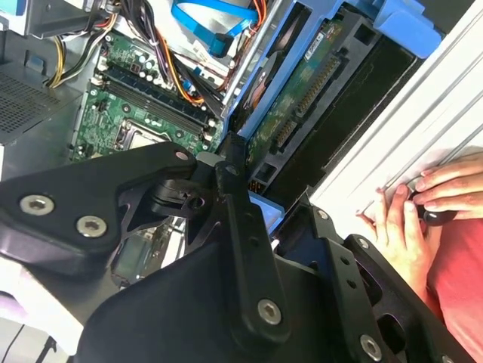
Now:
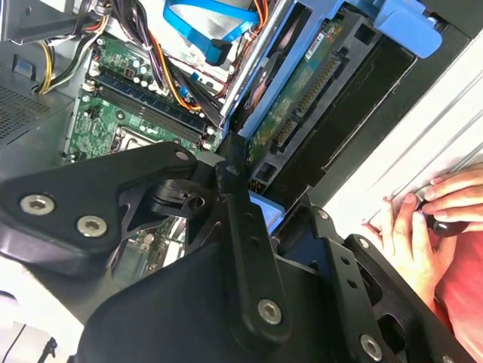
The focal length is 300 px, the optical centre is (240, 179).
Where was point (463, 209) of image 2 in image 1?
[451, 198]
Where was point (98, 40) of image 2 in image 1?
[106, 37]
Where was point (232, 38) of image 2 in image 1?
[232, 34]
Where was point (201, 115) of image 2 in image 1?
[203, 108]
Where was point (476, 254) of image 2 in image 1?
[464, 242]
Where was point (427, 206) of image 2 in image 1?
[418, 197]
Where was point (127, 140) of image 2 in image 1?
[133, 132]
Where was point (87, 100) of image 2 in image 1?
[95, 93]
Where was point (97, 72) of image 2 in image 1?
[105, 67]
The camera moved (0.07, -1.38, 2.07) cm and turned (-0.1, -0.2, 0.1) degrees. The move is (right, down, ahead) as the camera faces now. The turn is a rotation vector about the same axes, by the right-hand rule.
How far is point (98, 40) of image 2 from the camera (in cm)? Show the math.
In image 1: (106, 37)
Lens distortion: small
Corrected for the turn = (106, 37) rotated by (0.1, 0.2, -0.1) degrees = (107, 37)
Shift in x = 107 - 98 = 9 px, too small to triangulate
Depth by eye ≈ 32.6 cm
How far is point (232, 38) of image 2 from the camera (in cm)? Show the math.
In image 1: (232, 34)
Lens distortion: small
Corrected for the turn = (232, 34) rotated by (0.1, 0.2, -0.1) degrees = (233, 33)
Shift in y = 33 - 38 = -5 px, too small to triangulate
Depth by eye ≈ 28.3 cm
